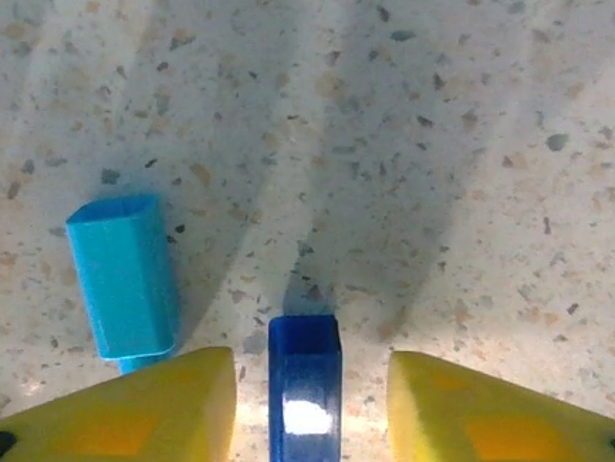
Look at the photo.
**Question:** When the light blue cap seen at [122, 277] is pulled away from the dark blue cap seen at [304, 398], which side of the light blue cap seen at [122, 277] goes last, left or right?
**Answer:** right

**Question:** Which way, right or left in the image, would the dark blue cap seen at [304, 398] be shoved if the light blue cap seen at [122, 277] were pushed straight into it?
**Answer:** right

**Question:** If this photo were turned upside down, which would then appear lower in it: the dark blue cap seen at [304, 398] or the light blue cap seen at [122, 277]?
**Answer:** the light blue cap

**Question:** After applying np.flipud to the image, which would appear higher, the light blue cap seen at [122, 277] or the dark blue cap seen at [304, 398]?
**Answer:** the dark blue cap

